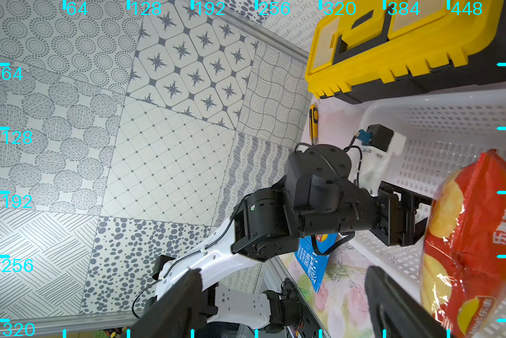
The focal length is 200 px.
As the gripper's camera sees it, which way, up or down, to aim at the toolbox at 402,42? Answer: up
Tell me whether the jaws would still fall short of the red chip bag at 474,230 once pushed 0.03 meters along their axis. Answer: yes
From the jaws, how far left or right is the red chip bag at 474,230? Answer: right 0.165 meters
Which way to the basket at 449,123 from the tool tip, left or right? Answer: right
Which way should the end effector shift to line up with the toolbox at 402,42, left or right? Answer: right
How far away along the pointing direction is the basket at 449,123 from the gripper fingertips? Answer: about 0.267 meters
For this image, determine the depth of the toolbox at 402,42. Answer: about 0.287 meters
